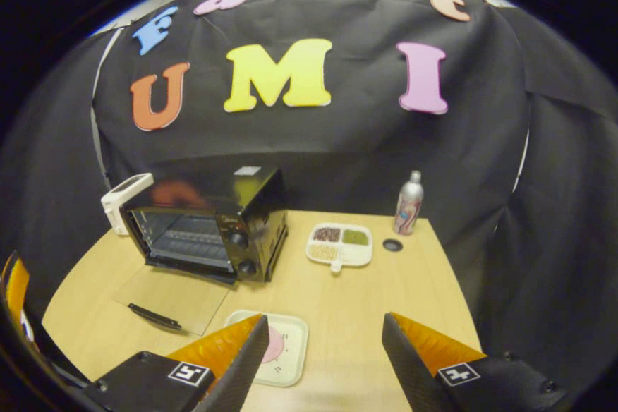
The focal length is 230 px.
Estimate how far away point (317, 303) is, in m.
0.426
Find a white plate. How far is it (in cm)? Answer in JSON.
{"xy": [352, 255], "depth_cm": 53.5}
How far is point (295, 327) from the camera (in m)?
0.377
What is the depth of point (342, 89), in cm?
55.6
